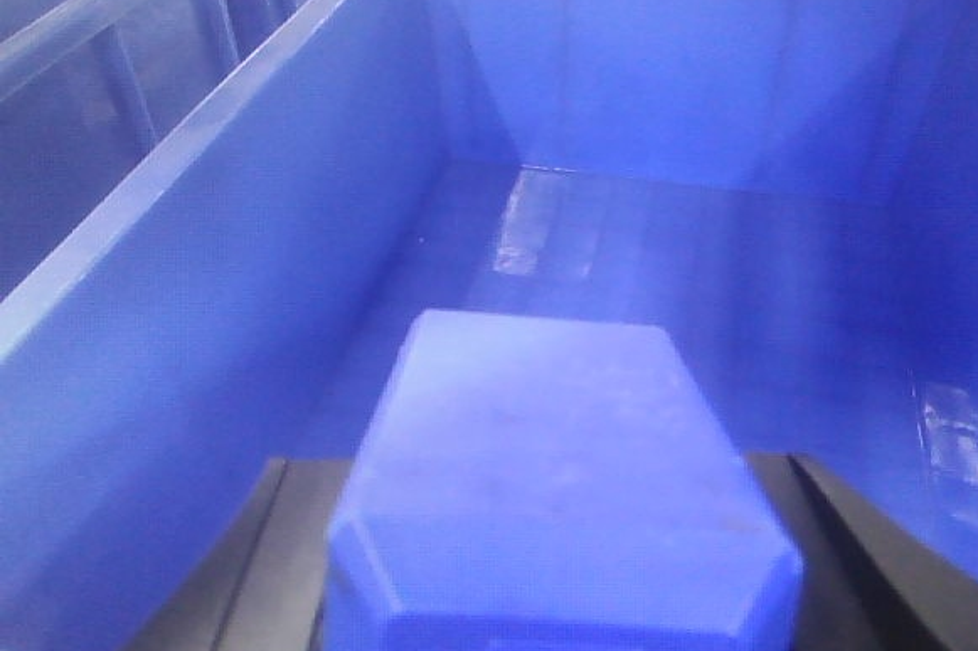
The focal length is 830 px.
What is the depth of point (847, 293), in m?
0.49
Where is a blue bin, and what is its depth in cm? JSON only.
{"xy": [780, 147], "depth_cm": 54.7}
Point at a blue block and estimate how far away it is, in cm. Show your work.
Location: (559, 542)
Opposite edges: (335, 514), (771, 514)
Apparent span = 771 - 335 = 436 px
Actual span: about 3.8 cm
Depth = focal length * actual span / apparent span = 830 * 3.8 / 436 = 7.2 cm
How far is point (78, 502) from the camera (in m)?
0.28
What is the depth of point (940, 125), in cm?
47.3
